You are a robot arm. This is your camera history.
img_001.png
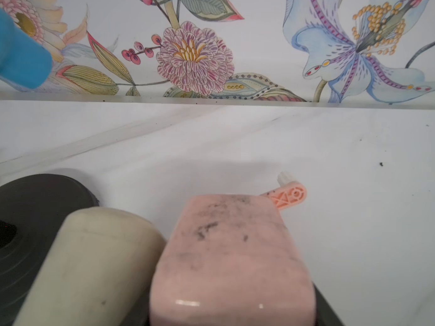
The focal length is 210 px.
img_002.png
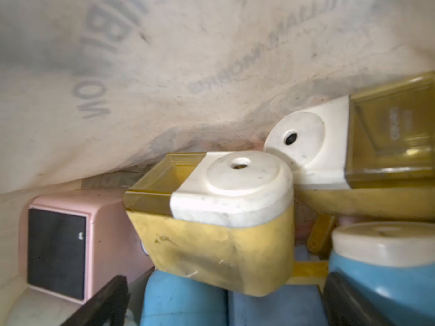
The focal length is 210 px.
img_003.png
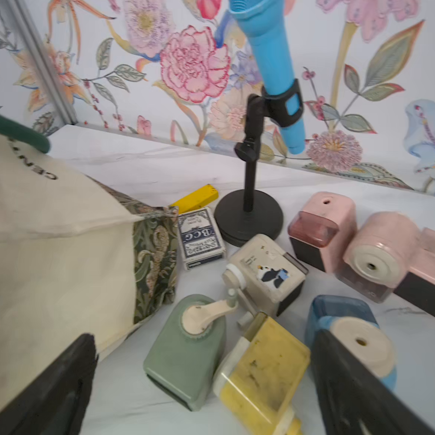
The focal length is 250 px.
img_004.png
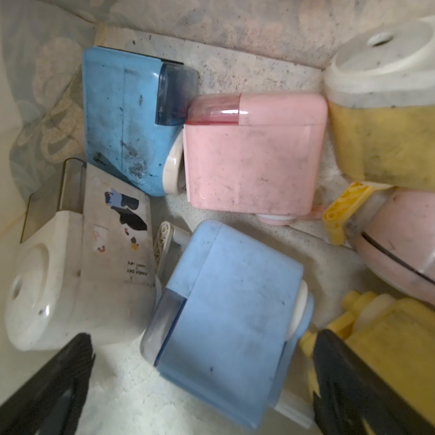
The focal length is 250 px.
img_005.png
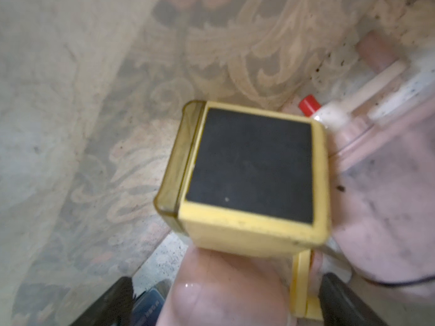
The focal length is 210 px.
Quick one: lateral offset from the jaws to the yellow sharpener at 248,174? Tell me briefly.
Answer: Close to 0.3 inches right.
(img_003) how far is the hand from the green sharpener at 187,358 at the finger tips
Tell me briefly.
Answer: My estimate: 5.8 inches.
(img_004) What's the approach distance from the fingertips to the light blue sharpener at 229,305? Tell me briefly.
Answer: About 1.1 inches, forward only.
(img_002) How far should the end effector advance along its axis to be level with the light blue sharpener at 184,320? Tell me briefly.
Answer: Looks like 0.5 inches.
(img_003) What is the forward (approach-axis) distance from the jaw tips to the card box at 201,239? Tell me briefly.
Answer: Roughly 9.9 inches ahead of the tips.
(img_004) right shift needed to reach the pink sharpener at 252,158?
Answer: yes
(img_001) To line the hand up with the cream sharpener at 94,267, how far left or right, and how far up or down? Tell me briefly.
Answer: Go 1.9 inches left and 0.9 inches up.
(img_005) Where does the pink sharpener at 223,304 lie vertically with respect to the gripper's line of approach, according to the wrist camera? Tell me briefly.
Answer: Nudge it 1.0 inches down.
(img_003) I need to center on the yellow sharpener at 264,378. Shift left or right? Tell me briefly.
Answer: Confirmed: right.
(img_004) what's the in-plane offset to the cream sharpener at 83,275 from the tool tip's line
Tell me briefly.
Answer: Shift it 2.2 inches left and 0.4 inches up.
